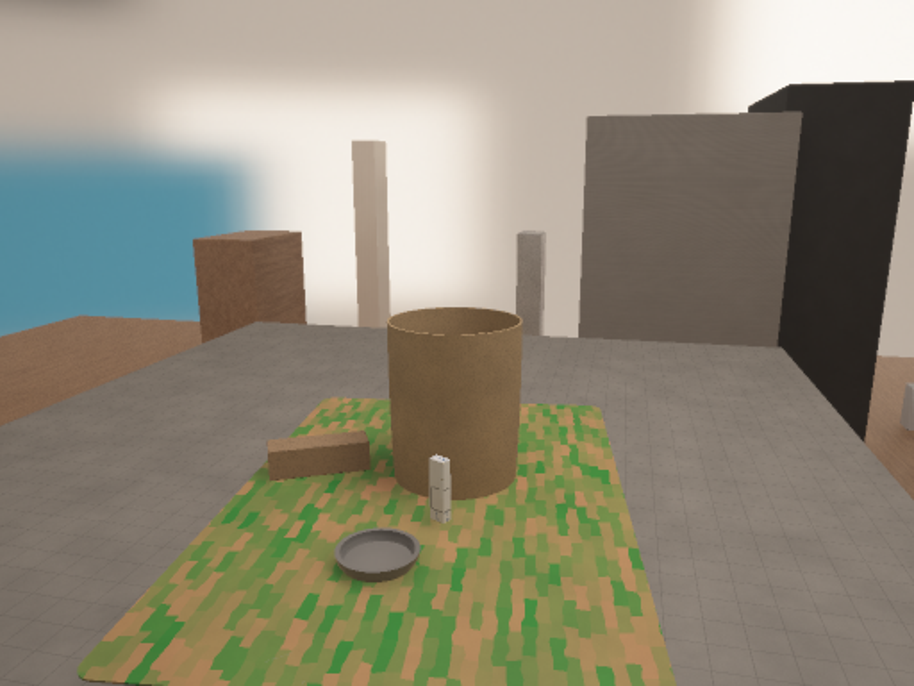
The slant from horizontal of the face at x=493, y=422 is 89 deg.
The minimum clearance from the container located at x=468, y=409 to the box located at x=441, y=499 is 2.9 centimetres.
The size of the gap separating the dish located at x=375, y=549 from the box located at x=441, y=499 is 4.7 centimetres.
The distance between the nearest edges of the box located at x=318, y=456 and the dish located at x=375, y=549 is 14.8 centimetres.
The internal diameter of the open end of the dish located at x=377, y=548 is 6.2 centimetres.
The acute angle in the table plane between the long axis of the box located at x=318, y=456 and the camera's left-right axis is 15 deg.
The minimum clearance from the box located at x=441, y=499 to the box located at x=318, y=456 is 12.5 centimetres.
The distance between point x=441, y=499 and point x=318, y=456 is 16.7 centimetres.
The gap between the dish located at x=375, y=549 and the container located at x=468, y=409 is 8.6 centimetres.
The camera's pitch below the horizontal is 14 deg.
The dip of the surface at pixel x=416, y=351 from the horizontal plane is 90 deg.
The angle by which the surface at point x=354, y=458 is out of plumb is 0 deg.
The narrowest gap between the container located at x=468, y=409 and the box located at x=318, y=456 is 2.6 centimetres.
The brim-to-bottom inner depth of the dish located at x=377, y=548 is 0.9 centimetres.
